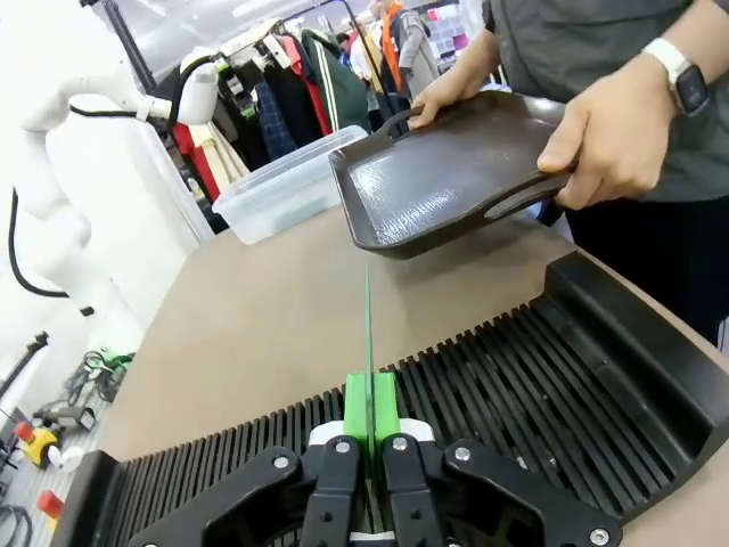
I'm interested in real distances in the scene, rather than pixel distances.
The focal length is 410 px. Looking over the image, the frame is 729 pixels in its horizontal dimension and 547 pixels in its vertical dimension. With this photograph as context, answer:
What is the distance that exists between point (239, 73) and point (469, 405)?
0.746m

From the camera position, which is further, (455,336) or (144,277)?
(144,277)

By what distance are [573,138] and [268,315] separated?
0.396 metres

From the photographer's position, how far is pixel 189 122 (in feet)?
2.659

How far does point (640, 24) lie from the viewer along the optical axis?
0.271 m

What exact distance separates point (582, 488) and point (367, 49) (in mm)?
4062

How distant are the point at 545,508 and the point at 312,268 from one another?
507 mm

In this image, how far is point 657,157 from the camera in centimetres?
23.7

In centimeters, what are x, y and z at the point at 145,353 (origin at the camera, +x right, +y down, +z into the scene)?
(-34.1, 11.0, 56.8)

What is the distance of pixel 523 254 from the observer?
1.266ft

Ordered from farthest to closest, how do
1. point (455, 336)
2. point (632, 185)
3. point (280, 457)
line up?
point (455, 336), point (632, 185), point (280, 457)

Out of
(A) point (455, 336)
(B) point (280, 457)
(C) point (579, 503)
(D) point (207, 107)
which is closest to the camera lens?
(C) point (579, 503)

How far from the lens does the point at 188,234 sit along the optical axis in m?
1.960

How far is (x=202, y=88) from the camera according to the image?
76.4 cm

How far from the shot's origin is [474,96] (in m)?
0.603

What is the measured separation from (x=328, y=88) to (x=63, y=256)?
4.434 ft

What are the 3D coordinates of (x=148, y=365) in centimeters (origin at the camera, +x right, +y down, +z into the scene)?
(-31.2, 11.9, 52.8)

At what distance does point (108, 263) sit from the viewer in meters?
1.830

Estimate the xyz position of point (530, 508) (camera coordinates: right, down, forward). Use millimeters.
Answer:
(41, 56, 85)

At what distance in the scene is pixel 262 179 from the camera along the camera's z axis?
0.888 metres

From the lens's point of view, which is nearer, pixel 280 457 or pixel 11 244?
pixel 280 457

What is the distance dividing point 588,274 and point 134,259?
81.51 inches

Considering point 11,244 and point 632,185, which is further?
point 11,244
